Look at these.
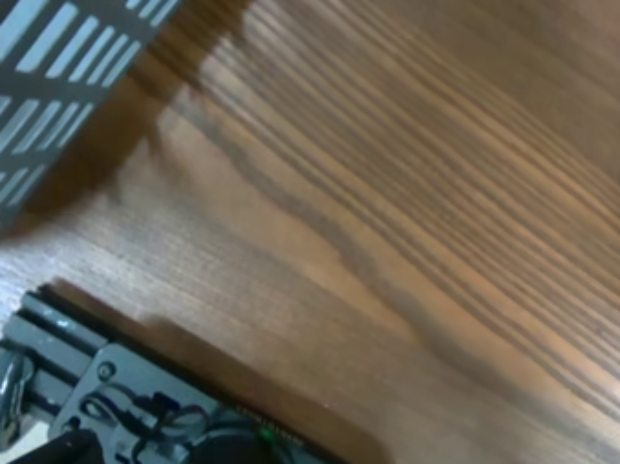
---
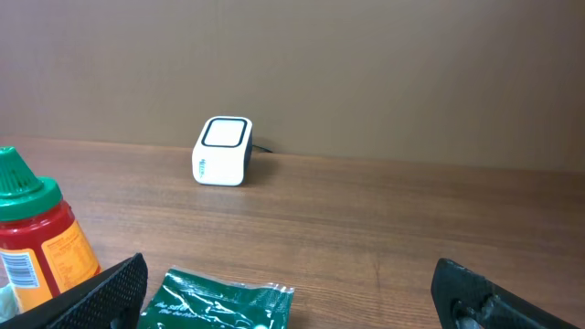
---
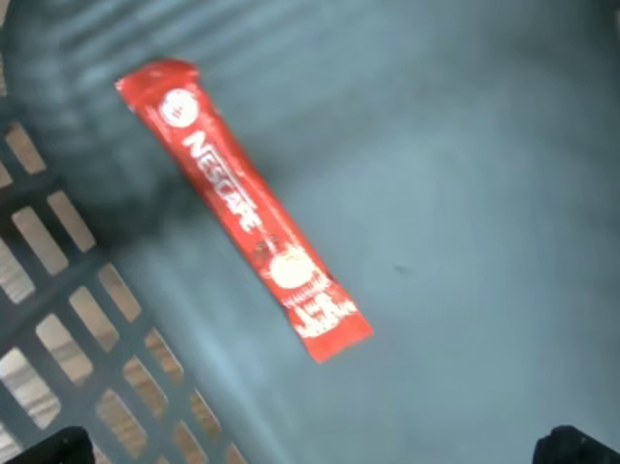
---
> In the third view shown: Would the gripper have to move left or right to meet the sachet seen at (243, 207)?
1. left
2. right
1
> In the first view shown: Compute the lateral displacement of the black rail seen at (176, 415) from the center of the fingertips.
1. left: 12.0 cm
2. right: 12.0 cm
1
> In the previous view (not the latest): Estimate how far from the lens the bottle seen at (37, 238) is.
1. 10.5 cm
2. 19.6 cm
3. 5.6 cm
2
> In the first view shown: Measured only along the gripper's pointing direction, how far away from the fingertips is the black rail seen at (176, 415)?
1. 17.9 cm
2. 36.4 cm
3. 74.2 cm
1
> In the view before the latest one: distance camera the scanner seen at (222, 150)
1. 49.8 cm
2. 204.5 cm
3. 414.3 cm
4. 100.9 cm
1
